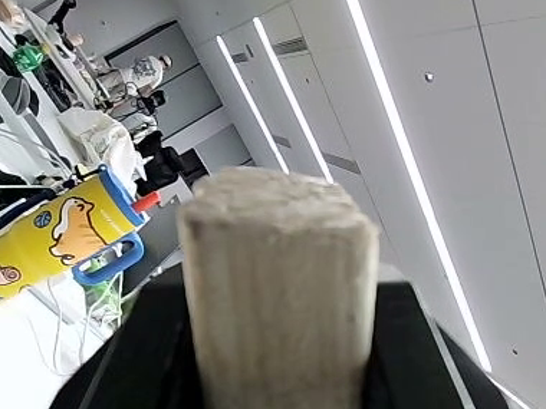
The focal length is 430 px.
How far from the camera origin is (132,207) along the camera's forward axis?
0.548 m

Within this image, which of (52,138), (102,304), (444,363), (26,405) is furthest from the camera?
(52,138)

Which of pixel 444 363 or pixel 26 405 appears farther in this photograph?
pixel 26 405

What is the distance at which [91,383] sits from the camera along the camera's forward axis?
0.059 m

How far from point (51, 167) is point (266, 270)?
1023 millimetres

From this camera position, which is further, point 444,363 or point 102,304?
point 102,304

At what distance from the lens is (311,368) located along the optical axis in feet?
0.208

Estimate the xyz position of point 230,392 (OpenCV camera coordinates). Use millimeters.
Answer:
(-7, 29, 65)

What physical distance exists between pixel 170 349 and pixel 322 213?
0.030 metres

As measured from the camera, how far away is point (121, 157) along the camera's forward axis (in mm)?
1620

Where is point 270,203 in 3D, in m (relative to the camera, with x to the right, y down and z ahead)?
(0.000, 0.000, 0.064)

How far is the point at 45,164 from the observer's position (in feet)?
3.071

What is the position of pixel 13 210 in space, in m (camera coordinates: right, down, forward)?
(-0.330, 0.008, 0.556)

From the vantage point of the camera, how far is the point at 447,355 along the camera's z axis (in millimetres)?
62

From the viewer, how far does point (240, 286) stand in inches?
2.39

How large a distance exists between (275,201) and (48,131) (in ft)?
4.764

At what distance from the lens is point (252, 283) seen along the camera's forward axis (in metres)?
0.060

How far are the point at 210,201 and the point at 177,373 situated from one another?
0.026 meters

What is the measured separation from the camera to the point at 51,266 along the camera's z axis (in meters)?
0.515

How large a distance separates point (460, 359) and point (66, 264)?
1.781 feet

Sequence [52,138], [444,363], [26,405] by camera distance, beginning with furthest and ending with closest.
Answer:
[52,138], [26,405], [444,363]
